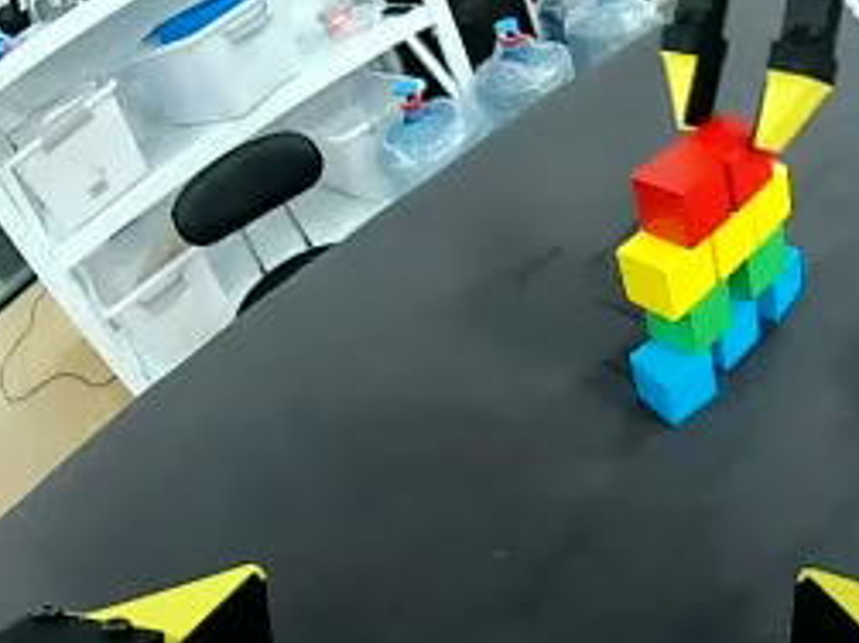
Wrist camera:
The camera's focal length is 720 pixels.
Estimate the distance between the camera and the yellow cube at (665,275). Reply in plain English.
Roughly 304 mm from the viewpoint.
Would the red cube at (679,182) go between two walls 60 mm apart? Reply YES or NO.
YES
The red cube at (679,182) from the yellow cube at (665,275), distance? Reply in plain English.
40 mm or so.
